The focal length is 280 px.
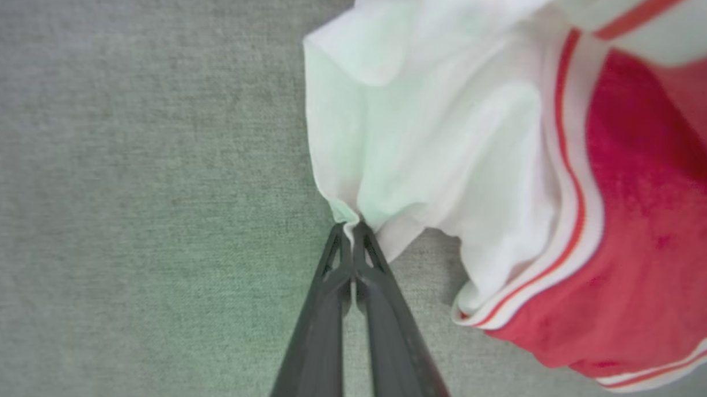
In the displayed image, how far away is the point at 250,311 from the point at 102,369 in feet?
0.227

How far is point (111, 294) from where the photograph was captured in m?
0.098

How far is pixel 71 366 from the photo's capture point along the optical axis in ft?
0.355

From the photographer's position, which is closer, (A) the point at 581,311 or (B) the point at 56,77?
(B) the point at 56,77

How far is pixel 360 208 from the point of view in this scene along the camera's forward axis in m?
0.089

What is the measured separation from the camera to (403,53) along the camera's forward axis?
0.249 feet

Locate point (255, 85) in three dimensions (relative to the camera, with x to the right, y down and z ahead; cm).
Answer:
(-2.9, -3.4, 8.2)

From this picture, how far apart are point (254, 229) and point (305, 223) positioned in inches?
0.66

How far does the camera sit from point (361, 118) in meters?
0.083

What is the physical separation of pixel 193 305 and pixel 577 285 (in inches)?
5.32

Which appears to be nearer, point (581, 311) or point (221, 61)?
point (221, 61)

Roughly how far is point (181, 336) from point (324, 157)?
87 mm

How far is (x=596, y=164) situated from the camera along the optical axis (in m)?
0.084

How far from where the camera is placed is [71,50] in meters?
0.076

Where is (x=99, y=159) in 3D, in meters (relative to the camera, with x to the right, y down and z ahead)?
(-0.079, -0.012, 0.084)

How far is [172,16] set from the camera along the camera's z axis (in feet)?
0.250
